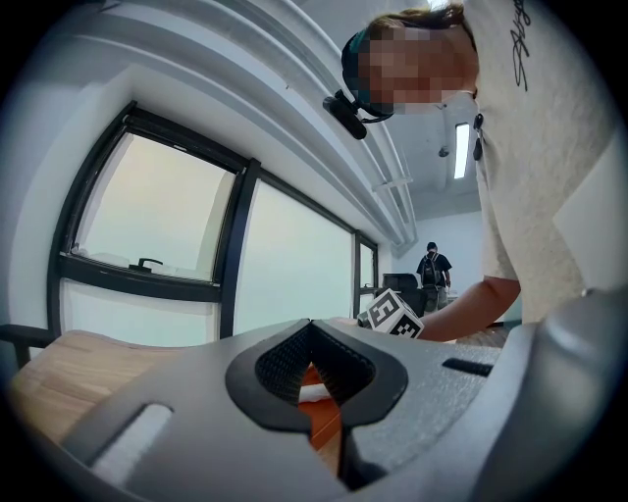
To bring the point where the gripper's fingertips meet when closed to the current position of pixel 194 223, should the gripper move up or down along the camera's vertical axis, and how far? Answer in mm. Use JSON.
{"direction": "up", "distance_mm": 203}

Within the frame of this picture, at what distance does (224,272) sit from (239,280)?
185mm

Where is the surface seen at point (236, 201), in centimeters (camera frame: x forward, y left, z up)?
(84.2, 47.9, 29.8)

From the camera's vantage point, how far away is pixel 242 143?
0.790 metres

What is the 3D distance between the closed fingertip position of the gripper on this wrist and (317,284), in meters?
1.389

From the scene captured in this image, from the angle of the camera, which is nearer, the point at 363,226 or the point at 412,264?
the point at 363,226

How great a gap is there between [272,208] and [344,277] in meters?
1.245

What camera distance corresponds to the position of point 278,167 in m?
1.024

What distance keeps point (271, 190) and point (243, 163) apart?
1.043ft

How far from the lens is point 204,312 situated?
68.0cm

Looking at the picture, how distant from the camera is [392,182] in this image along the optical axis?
132.5cm

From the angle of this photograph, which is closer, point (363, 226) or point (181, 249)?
point (181, 249)

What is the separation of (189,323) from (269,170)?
1.158 meters

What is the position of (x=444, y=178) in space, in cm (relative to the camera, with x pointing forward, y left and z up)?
(250.1, -296.0, 158.7)

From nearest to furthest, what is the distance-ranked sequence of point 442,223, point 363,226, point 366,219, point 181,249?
point 181,249
point 366,219
point 363,226
point 442,223

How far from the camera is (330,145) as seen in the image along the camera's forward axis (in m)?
1.054

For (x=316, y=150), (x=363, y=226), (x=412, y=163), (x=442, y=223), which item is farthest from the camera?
(x=442, y=223)

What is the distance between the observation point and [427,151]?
2.030 meters

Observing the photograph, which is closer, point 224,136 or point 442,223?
point 224,136

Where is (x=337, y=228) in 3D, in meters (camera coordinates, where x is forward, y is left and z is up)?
(1.860, -0.298, 0.258)

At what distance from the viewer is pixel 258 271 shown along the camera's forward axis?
3.307ft

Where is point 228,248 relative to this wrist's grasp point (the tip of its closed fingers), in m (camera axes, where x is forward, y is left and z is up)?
(0.654, 0.487, 0.056)

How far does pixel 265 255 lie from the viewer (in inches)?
42.02

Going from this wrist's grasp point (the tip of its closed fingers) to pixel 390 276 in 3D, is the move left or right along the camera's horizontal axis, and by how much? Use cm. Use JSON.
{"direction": "right", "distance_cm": 71.7}

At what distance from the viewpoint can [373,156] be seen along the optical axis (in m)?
1.132

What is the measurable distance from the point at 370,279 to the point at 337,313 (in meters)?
1.122

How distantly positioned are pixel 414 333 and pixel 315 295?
4.198 ft
